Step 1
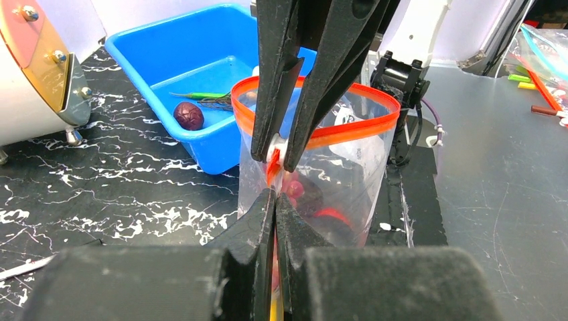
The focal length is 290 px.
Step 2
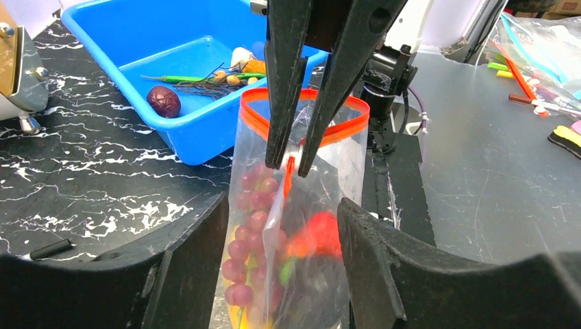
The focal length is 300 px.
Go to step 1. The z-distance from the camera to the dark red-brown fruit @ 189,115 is 20.6 inches.
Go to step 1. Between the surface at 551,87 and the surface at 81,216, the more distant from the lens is the surface at 551,87.
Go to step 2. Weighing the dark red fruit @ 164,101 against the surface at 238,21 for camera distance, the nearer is the dark red fruit @ 164,101.
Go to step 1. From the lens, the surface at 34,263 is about 15.3 inches away.
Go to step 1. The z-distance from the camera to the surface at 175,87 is 26.2 inches.
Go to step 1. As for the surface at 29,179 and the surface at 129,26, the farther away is the surface at 129,26.
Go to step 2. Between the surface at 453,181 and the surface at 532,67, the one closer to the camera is the surface at 453,181.
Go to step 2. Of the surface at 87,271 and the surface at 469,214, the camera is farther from the surface at 469,214.
